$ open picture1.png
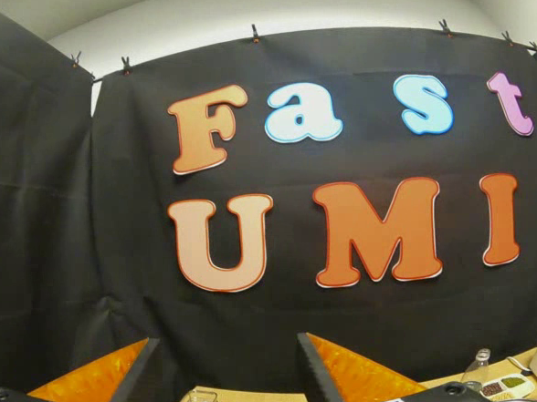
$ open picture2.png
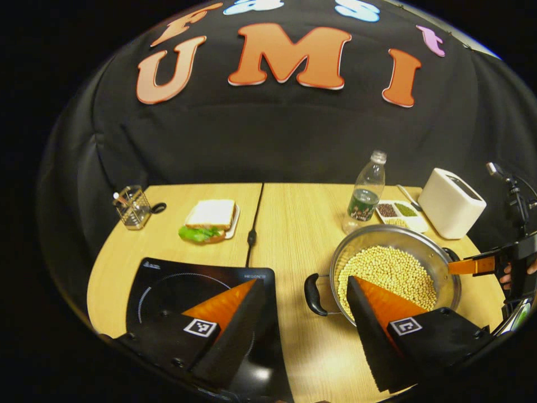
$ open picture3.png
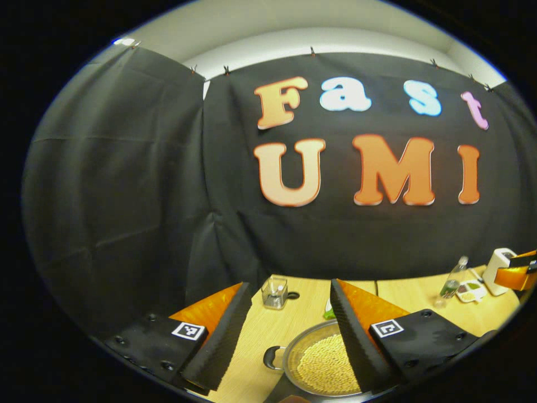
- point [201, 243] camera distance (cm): 76.0
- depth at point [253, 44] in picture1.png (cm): 86.2
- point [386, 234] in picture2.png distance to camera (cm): 29.8
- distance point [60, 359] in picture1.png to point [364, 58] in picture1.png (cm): 140.6
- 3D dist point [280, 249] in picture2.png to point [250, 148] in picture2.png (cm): 37.9
